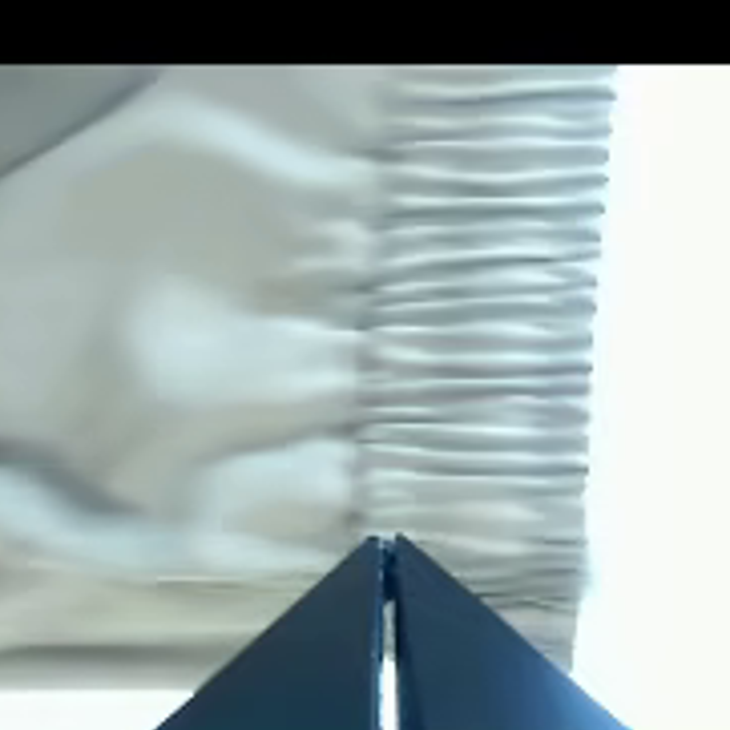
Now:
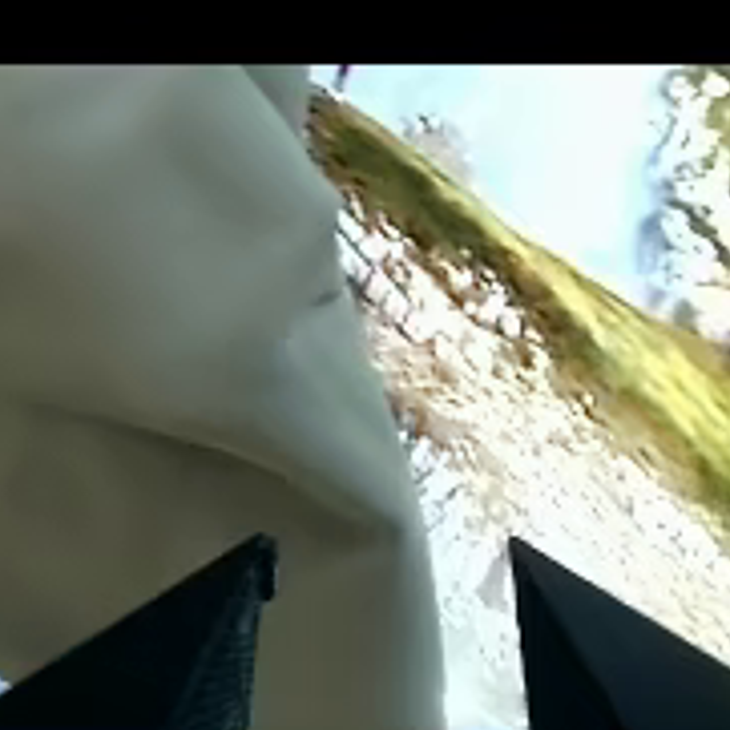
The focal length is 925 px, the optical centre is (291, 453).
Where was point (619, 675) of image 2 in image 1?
on the gripper
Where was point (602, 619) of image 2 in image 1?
on the gripper
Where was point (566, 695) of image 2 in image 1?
on the gripper
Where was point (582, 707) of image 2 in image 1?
on the gripper
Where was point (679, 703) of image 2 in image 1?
on the gripper
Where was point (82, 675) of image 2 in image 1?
on the gripper
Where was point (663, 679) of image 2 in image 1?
on the gripper
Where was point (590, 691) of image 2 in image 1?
on the gripper
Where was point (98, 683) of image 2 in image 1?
on the gripper
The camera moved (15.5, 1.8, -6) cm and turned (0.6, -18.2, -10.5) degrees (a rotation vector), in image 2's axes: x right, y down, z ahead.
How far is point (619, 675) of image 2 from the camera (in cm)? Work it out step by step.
Match in image 1: it moves with the camera, so can't triangulate
Depth ~ 11.5 cm
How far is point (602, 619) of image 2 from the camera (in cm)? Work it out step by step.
Match in image 1: it moves with the camera, so can't triangulate
Depth ~ 12.9 cm
